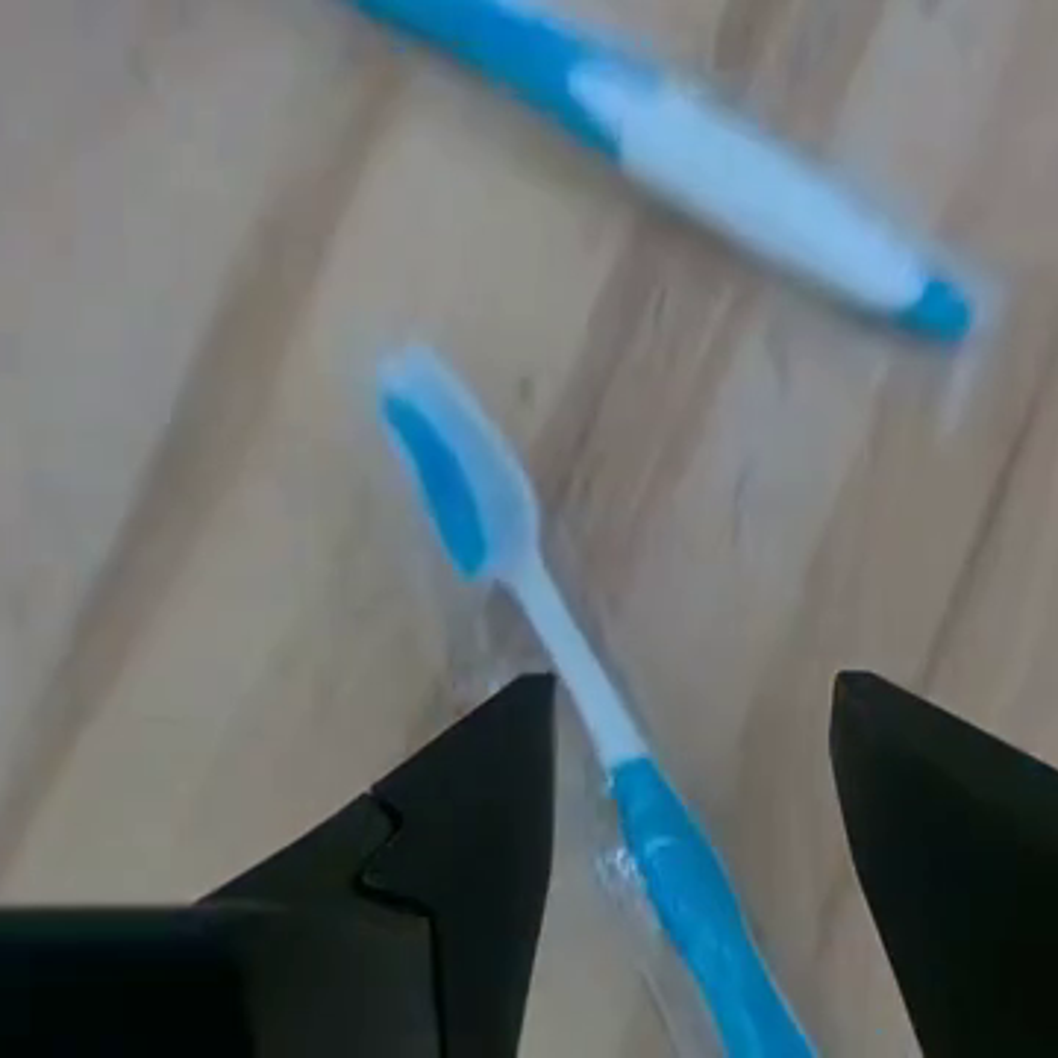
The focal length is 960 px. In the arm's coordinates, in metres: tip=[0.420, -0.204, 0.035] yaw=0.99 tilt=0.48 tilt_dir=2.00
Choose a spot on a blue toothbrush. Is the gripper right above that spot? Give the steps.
Blue toothbrush: pixel (551, 630)
Spot straight below the gripper: (609, 677)
Error right in the picture ≈ -0.009 m
Error up in the picture ≈ 0.007 m
Picture right, in the arm's axes = (cos(yaw), sin(yaw)) = (cos(0.99), sin(0.99)) = (0.549, 0.836)
Picture up, in the arm's axes = (-sin(yaw), cos(yaw)) = (-0.836, 0.549)
Move = error right * picture right + error up * picture up = -0.009 * (0.549, 0.836) + 0.007 * (-0.836, 0.549) = (-0.011, -0.004) m
New position = tip + move = (0.420, -0.204) + (-0.011, -0.004) = (0.409, -0.208) m
Distance to move = sqrt((-0.011)^2 + (-0.004)^2) = 0.012 m
Lined up (within 0.02 m)? 0.012 < 0.02, so yes
